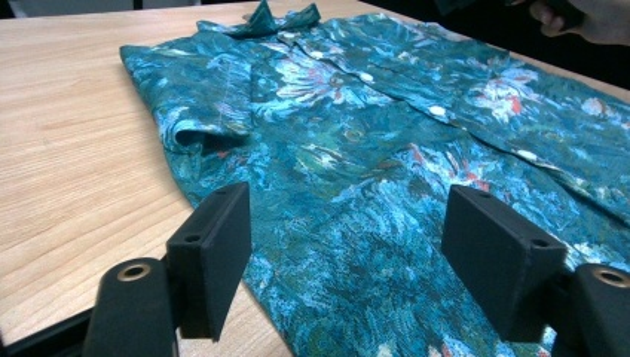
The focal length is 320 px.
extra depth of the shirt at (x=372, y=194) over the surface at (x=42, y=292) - 2.2 in
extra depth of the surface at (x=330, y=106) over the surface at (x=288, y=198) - 3.3 in
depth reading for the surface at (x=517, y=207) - 7.3 in
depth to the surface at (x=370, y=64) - 13.2 in
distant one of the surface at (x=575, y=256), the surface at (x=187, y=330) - the surface at (x=575, y=256)
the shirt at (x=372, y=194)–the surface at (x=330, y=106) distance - 4.1 in
